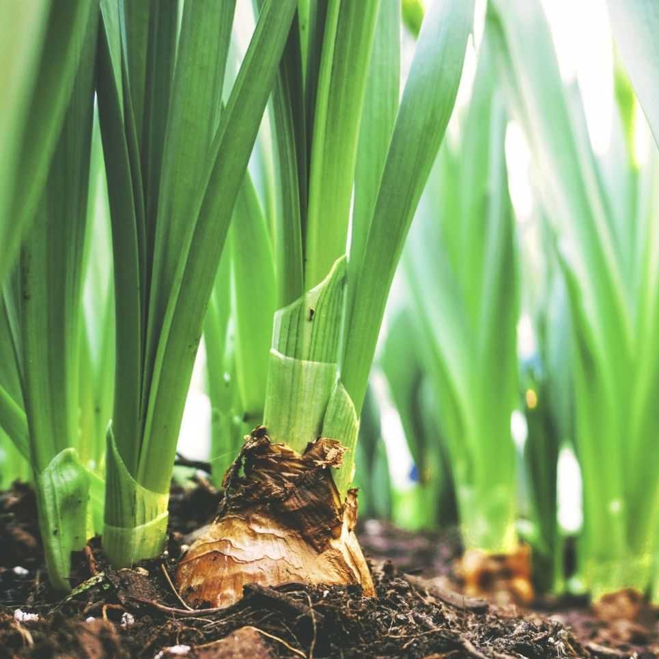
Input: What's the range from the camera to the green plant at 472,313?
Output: 402 mm.
